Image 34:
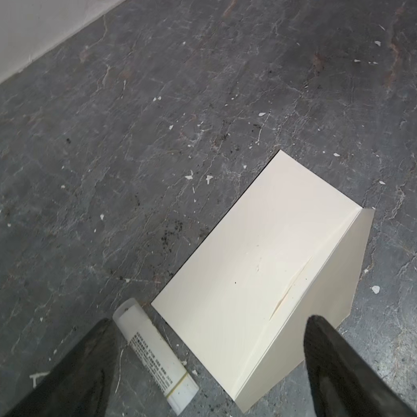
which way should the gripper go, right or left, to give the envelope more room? left
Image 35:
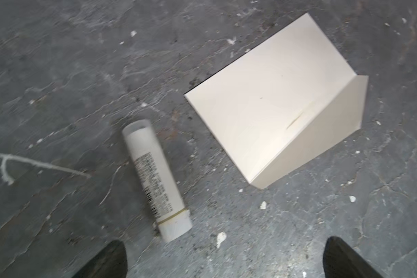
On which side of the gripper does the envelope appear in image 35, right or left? right
